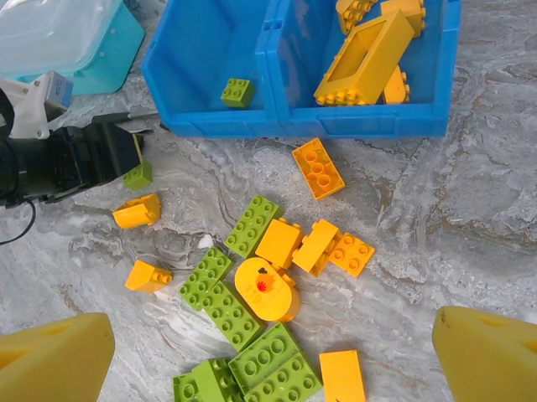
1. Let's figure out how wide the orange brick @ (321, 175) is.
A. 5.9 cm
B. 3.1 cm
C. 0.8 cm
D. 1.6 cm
B.
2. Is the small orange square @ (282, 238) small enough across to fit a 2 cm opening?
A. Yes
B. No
B.
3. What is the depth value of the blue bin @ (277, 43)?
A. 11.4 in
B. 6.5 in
A.
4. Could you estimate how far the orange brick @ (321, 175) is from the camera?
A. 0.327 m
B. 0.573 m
A.
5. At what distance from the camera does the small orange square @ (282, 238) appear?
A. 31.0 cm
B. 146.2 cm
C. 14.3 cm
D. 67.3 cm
A.
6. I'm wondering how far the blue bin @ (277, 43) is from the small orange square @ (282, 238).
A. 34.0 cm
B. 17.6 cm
B.
